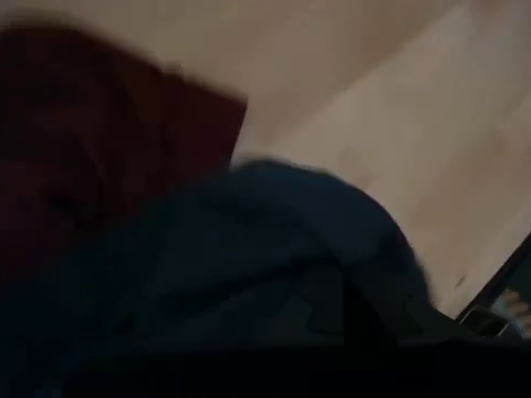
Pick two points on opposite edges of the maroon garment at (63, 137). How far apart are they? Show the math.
Actual size ≈ 14.3 cm
Edges: (4, 30), (111, 225)
Size in pixels = √((111 - 4)² + (225 - 30)²) = 222 px
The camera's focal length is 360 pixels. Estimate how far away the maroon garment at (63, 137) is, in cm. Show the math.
Distance = focal length × actual size / size in pixels = 360 × 14.3 / 222 = 23.2 cm
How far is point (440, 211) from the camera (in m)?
0.375
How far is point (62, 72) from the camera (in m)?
0.239
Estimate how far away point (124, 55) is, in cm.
26.4
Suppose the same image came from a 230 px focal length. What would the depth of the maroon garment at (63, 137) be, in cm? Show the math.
Distance = focal length × actual size / size in pixels = 230 × 14.3 / 222 = 14.8 cm
